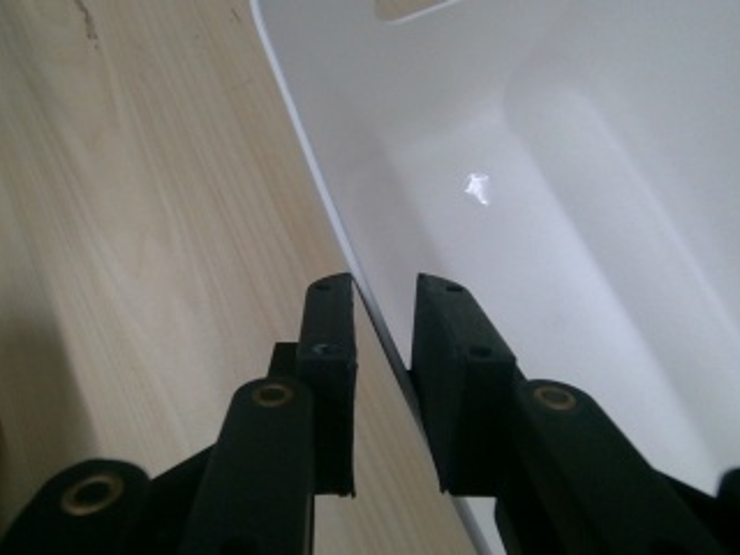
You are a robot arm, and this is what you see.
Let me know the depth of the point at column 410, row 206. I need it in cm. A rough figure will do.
27
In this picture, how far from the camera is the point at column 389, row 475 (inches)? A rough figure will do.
9
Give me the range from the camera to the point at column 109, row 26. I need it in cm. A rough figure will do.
29
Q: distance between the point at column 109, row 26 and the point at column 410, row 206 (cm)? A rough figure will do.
21
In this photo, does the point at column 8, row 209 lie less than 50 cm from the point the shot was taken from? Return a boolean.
True
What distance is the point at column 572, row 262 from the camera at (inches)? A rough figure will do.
10
